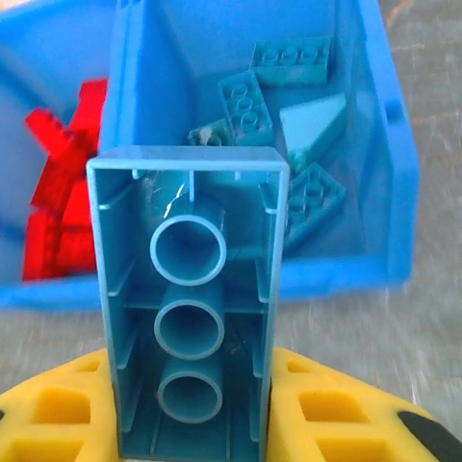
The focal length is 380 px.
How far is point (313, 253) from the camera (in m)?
0.271
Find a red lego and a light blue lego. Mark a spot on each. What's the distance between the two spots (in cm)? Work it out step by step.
Red lego: at (43, 225), depth ≈ 31.9 cm
Light blue lego: at (246, 113), depth ≈ 30.4 cm
Gap across the image ≈ 19.3 cm
Depth gap = 31.9 - 30.4 = 1.5 cm
Straight-line distance = √(gap across the image² + depth gap²) = √(19.3² + 1.5²) = 19.4 cm
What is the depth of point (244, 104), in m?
0.313
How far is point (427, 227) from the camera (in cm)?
25.8
